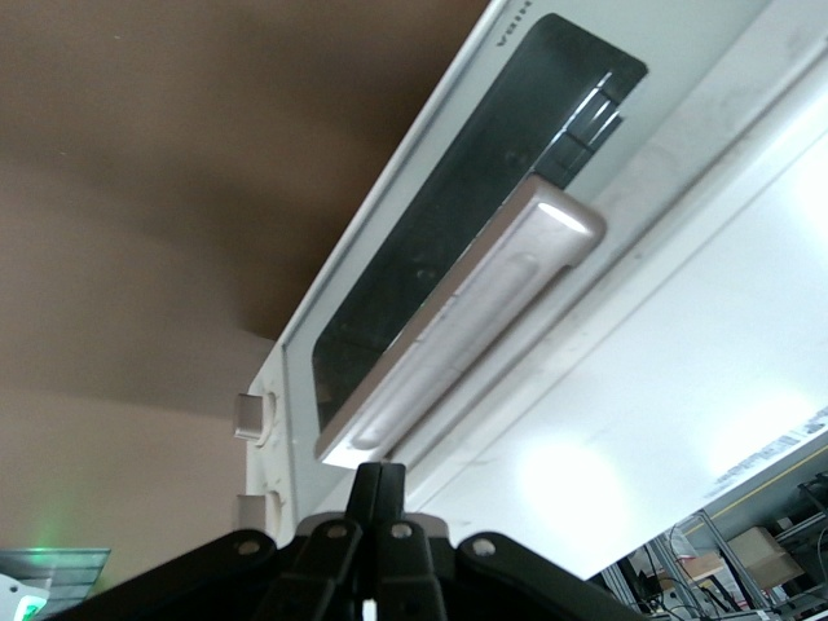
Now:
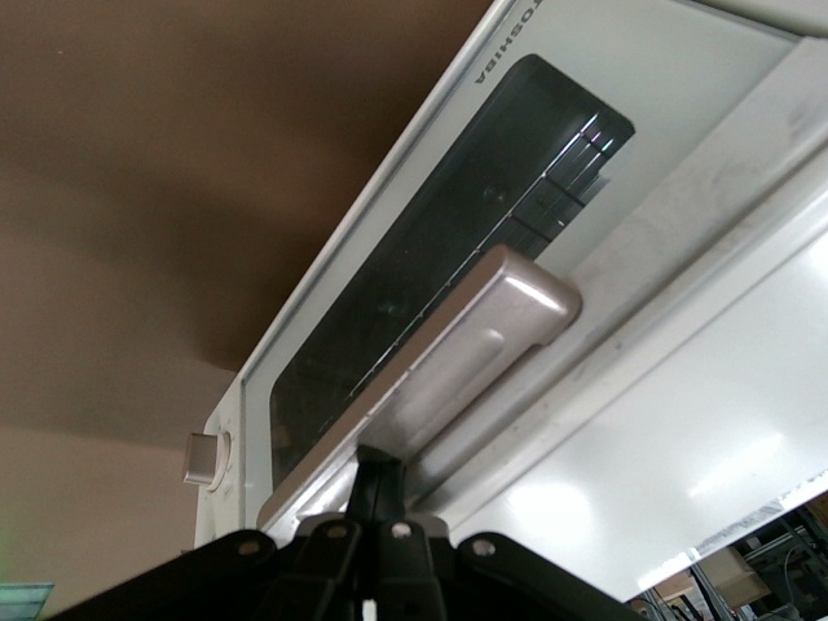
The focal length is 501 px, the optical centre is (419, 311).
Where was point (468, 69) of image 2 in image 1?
[490, 33]
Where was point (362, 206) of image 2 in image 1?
[392, 172]
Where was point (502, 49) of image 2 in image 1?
[522, 12]
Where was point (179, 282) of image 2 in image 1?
[222, 254]
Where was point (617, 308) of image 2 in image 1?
[637, 224]
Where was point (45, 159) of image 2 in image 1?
[103, 140]
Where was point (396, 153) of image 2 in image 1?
[423, 119]
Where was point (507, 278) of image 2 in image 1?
[541, 204]
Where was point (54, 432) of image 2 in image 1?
[110, 402]
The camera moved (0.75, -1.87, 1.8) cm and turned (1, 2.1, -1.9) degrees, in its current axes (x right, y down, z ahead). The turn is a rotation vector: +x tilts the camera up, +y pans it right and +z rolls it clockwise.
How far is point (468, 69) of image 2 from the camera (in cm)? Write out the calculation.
In image 1: (490, 33)
Lens distortion: small
Corrected for the turn = (490, 33) rotated by (-1, -2.1, 1.9) degrees = (480, 48)
Disparity in y = 48 - 69 = -21 px
Pixels from centre = 48 - 311 = -263 px
Depth = (focal length · move down - pixels from centre · move ahead) / disparity = (501 · (-1.87) - (-263) · 1.8) / (-21) = (-936.87 - (-473.4)) / (-21) = -463.47 / (-21) = 22.1 cm
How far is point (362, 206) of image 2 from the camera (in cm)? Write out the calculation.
In image 1: (392, 172)
Lens distortion: small
Corrected for the turn = (392, 172) rotated by (-1, -2.1, 1.9) degrees = (378, 180)
Disparity in y = 180 - 206 = -26 px
Pixels from centre = 180 - 311 = -131 px
Depth = (focal length · move down - pixels from centre · move ahead) / disparity = (501 · (-1.87) - (-131) · 1.8) / (-26) = (-936.87 - (-235.8)) / (-26) = -701.07 / (-26) = 27.0 cm
